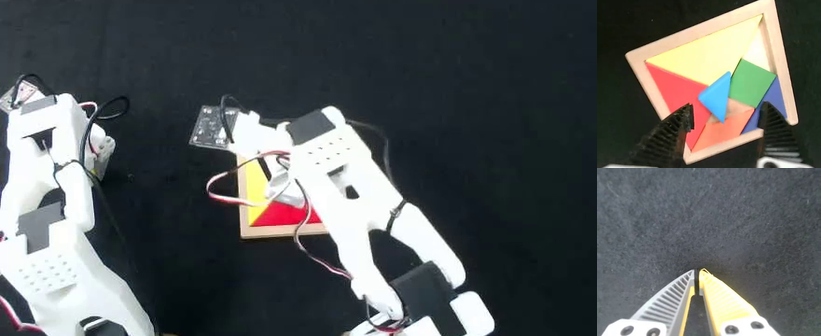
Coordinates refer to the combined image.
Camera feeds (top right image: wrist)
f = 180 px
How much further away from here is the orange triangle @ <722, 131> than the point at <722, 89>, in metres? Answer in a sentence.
The orange triangle @ <722, 131> is farther by 0.026 m.
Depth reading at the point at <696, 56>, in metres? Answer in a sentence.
I'd say 0.153 m.
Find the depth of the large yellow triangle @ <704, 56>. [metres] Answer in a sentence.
The large yellow triangle @ <704, 56> sits about 0.154 m away.
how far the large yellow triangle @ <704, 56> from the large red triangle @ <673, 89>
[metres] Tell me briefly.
Roughly 0.039 m in a straight line.
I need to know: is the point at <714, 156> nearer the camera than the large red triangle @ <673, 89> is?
No
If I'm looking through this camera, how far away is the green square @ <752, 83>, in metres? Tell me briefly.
0.167 m.
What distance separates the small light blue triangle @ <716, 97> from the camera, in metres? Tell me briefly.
Maybe 0.157 m.
